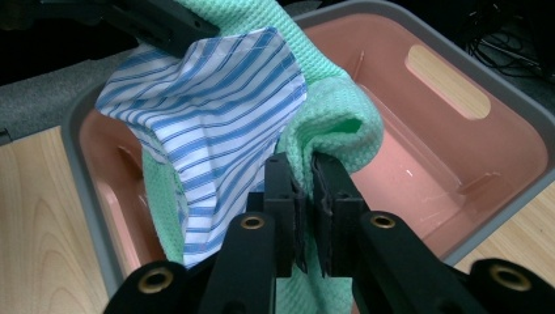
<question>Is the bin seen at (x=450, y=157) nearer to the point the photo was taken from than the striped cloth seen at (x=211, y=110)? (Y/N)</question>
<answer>N</answer>
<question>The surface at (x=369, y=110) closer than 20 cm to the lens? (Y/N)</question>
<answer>Y</answer>
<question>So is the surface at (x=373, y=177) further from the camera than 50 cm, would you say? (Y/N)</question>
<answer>N</answer>
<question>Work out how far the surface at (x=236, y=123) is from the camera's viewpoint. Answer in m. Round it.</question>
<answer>0.12 m</answer>
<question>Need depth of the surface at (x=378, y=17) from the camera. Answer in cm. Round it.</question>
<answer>25 cm</answer>
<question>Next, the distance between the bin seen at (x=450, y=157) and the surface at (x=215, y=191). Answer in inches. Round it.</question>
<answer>9 in</answer>
